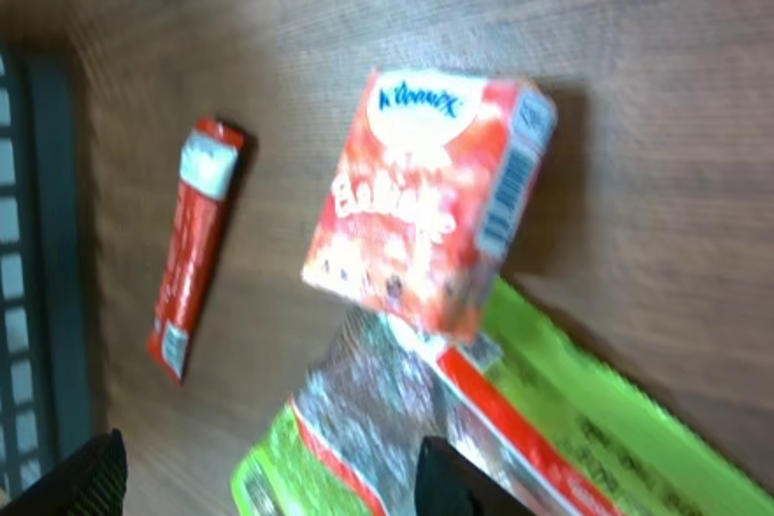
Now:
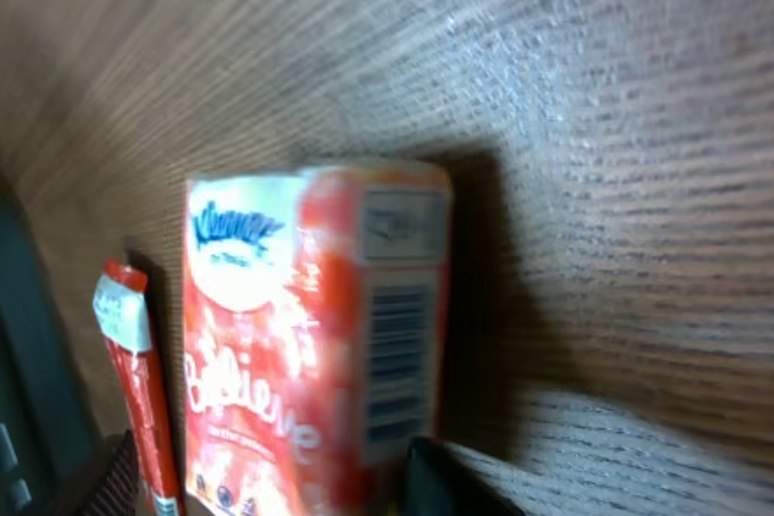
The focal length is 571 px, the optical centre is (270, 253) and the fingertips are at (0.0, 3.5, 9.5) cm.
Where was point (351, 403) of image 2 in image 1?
[482, 209]
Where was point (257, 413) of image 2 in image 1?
[397, 216]
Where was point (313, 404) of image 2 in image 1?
[457, 206]
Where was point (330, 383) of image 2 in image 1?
[475, 194]
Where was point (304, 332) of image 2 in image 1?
[464, 164]
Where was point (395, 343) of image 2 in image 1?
[510, 186]
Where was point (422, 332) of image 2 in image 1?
[521, 186]
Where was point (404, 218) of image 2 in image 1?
[536, 116]
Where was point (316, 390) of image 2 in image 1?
[463, 198]
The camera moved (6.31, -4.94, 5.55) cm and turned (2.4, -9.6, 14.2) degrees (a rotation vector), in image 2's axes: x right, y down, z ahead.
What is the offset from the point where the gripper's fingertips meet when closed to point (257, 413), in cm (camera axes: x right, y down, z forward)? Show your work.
Match in image 1: (397, 216)
Lens distortion: small
With the camera's turn undone = (397, 216) rotated by (-2.4, 9.6, -14.2) degrees = (490, 195)
Disparity in x = 490 - 257 = 233 px
Pixels from centre = 490 - 270 = 220 px
Depth = (focal length · move right - pixels from centre · move ahead) / disparity = (571 · 6.31 - 220 · 5.55) / 233 = (3603.01 - 1221) / 233 = 2382.01 / 233 = 10.2 cm
Right of the camera = (x - centre x) · depth / focal length = (257 - 270) · 10.2 / 571 = -0.2 cm
Down from the camera = (y - centre y) · depth / focal length = (413 - 253) · 10.2 / 571 = 2.9 cm
Offset = (right, down, depth) - fingertips = (-0.2, 2.9, 10.2) - (0.0, 3.5, 9.5) = (-0.2, -0.6, 0.7) cm
Between the fingers? maybe
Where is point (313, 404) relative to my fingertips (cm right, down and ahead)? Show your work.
Match in image 1: (457, 206)
Lens distortion: small
With the camera's turn undone = (457, 206) rotated by (-2.4, 9.6, -14.2) degrees = (552, 168)
Disparity in x = 552 - 313 = 239 px
Pixels from centre = 552 - 270 = 282 px
Depth = (focal length · move right - pixels from centre · move ahead) / disparity = (571 · 6.31 - 282 · 5.55) / 239 = (3603.01 - 1565.1) / 239 = 2037.91 / 239 = 8.5 cm
Right of the camera = (x - centre x) · depth / focal length = (313 - 270) · 8.5 / 571 = 0.6 cm
Down from the camera = (y - centre y) · depth / focal length = (404 - 253) · 8.5 / 571 = 2.2 cm
Offset = (right, down, depth) - fingertips = (0.6, 2.2, 8.5) - (0.0, 3.5, 9.5) = (0.6, -1.3, -1.0) cm
Between the fingers? maybe
